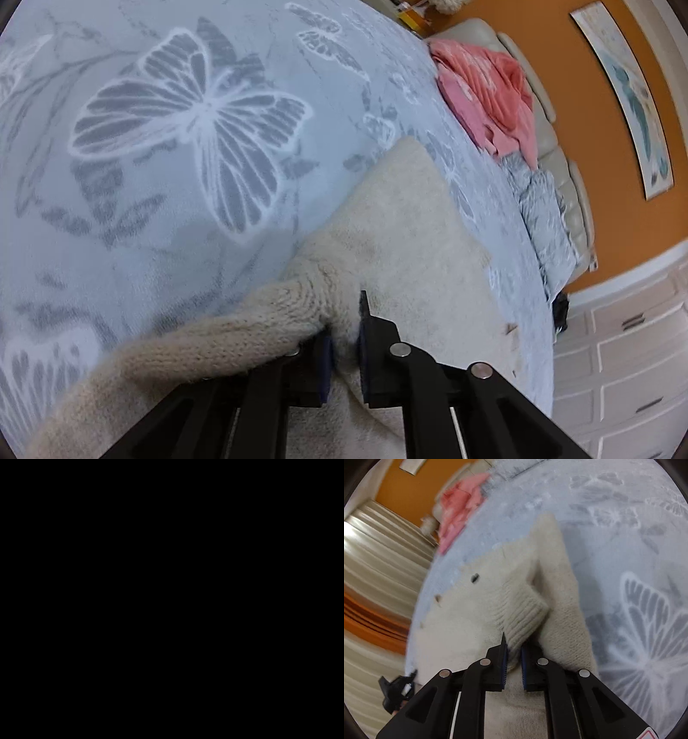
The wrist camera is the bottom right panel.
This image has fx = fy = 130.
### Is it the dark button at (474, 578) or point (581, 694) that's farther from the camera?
The dark button at (474, 578)

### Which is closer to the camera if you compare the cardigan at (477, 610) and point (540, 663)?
Point (540, 663)

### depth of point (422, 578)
1386 mm

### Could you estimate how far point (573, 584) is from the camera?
99 mm

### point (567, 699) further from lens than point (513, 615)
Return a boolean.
False

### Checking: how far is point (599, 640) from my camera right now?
84 mm

